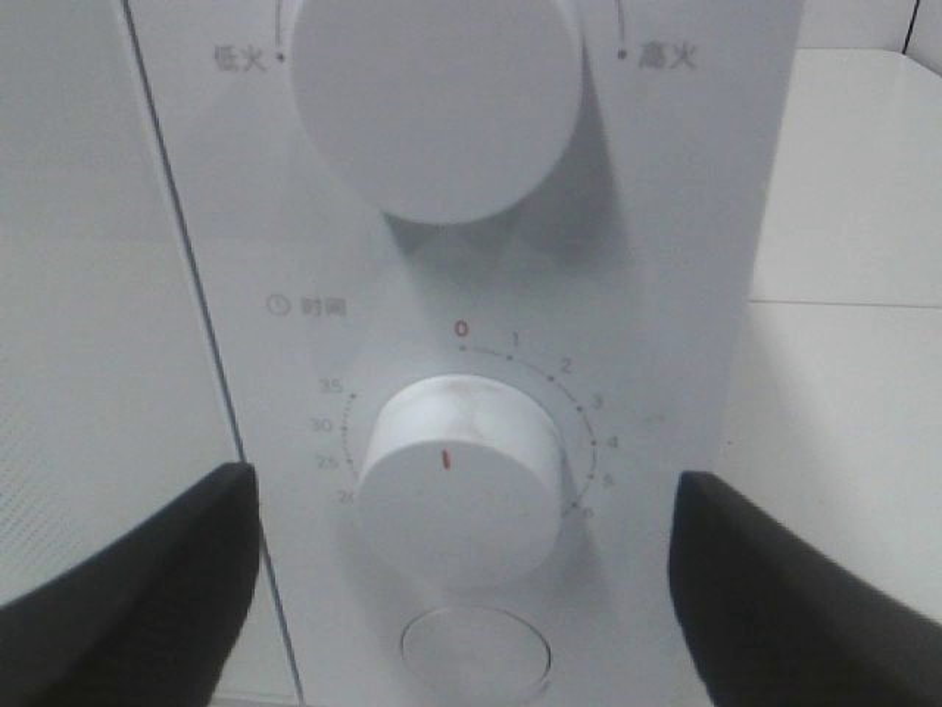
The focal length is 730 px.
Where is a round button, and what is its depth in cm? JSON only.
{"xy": [474, 648], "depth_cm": 16.9}
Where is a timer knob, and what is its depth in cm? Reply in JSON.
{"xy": [461, 477], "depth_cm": 12.1}
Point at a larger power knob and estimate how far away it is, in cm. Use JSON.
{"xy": [436, 87], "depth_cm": 8.7}
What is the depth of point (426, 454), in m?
0.119
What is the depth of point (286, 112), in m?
0.106
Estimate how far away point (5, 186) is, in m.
0.117
